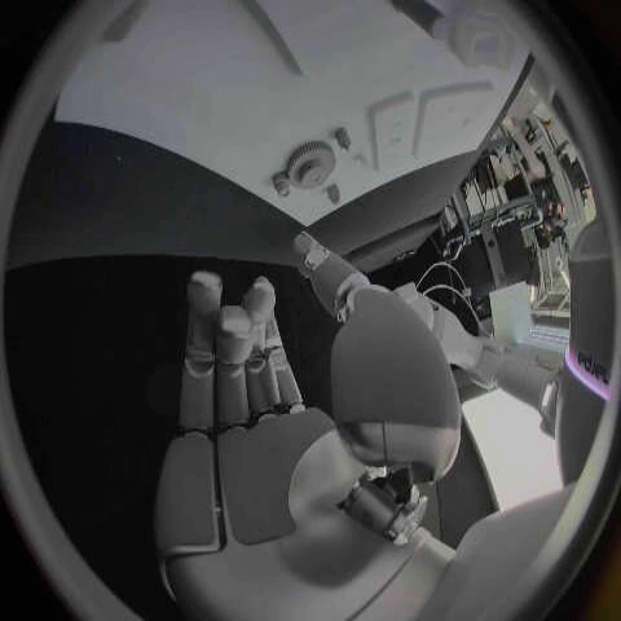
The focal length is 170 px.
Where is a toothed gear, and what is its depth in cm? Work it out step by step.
Pixel: (309, 164)
Endpoints: (311, 142), (311, 188)
Size in the image = 188 - 142 = 46 px
Actual size ≈ 4.7 cm
Distance from the camera = focal length · actual size / size in the image = 170 · 4.7 / 46 = 17.4 cm
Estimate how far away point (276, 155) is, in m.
0.16
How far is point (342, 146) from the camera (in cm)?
15.3
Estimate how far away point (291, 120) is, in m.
0.12
